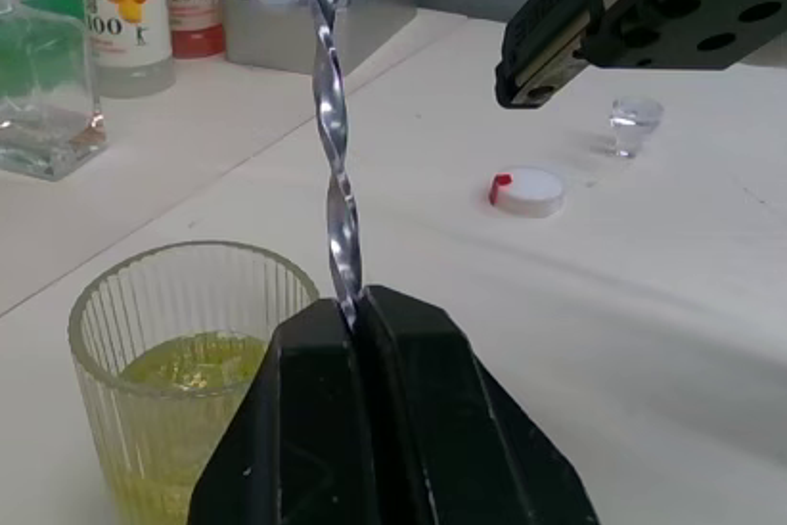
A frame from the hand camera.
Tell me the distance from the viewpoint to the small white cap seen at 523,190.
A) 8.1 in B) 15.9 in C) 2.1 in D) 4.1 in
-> B
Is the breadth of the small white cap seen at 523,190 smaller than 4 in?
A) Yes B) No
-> A
